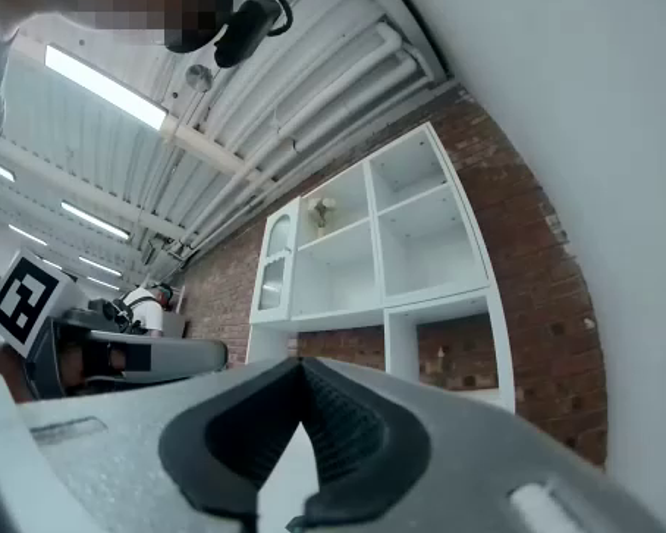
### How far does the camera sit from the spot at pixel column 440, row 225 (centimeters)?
Close to 82.2 cm.

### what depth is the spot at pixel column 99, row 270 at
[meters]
Around 3.700 m.

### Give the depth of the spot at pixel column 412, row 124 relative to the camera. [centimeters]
Approximately 125.2 cm.

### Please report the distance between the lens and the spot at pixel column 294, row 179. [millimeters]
That's 1887 mm.

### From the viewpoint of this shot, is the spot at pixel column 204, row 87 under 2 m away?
yes

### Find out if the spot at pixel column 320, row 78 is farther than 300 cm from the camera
no

